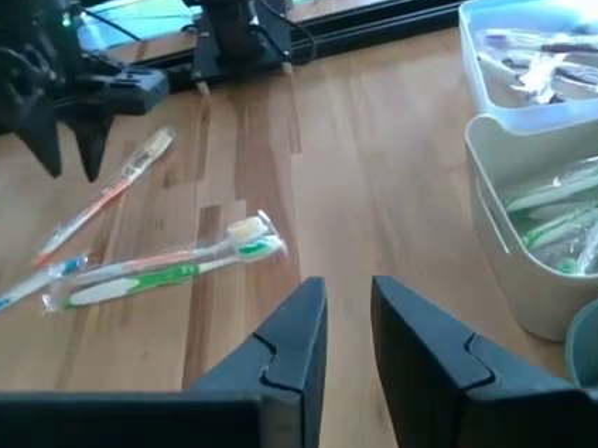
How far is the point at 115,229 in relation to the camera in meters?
0.432

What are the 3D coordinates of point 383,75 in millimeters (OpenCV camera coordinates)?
(95, -166, 505)

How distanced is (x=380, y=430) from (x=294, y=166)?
0.822 ft

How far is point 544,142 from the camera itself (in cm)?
31.2

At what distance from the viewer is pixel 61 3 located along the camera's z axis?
329 millimetres

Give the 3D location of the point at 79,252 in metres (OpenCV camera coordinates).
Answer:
(-0.199, 0.025, 0.421)

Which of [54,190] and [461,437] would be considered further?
[54,190]

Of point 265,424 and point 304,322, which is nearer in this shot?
point 265,424

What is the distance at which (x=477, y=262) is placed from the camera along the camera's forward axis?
1.058 feet

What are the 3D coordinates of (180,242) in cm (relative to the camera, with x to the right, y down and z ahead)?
(-10.2, 1.6, 40.1)

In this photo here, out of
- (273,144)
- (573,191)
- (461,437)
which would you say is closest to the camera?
(461,437)

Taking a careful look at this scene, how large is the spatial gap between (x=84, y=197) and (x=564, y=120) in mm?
442

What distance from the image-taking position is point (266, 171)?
0.440 metres

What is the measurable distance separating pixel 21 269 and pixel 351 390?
0.323 metres

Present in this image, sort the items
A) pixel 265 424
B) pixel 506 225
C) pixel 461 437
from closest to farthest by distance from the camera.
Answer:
pixel 265 424
pixel 461 437
pixel 506 225

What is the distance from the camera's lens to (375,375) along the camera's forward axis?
286mm

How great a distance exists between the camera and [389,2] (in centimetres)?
58.4

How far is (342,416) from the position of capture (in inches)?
10.80

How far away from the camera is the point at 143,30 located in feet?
2.386

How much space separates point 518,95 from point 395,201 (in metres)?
0.122

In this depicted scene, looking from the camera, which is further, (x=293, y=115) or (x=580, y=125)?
(x=293, y=115)

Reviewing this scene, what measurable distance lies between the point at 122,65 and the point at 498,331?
0.346m
